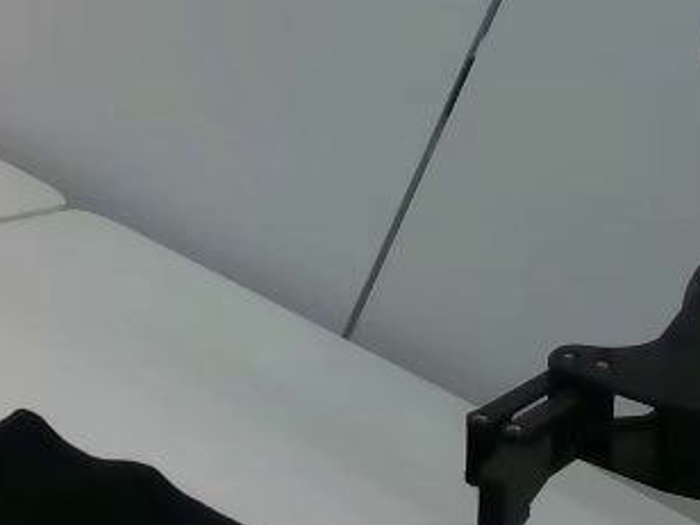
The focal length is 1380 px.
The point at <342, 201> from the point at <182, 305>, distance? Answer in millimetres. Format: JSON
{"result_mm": 140}
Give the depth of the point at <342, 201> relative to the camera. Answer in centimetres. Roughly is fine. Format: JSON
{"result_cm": 90}
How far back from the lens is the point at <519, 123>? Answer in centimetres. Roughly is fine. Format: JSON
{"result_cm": 86}
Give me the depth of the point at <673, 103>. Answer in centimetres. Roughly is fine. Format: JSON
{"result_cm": 84}
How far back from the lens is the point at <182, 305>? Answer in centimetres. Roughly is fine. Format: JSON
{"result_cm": 82}
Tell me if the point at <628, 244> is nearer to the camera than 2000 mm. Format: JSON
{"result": true}
